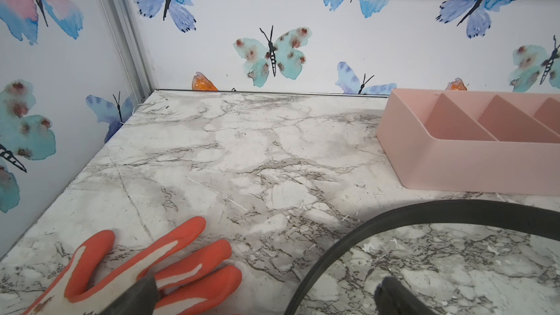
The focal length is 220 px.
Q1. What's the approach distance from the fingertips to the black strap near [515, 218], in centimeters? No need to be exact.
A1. 12 centimeters.

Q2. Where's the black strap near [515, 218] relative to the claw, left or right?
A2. Right.

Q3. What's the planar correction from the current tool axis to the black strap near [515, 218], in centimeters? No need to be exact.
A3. Right by 26 centimeters, then down by 6 centimeters.

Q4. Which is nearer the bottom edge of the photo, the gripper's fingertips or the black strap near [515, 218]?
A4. The gripper's fingertips.

